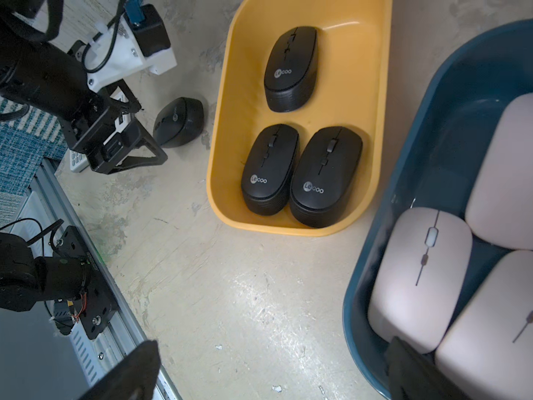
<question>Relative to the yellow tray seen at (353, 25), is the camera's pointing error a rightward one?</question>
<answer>No</answer>
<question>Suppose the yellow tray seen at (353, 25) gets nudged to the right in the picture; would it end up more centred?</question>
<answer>No</answer>
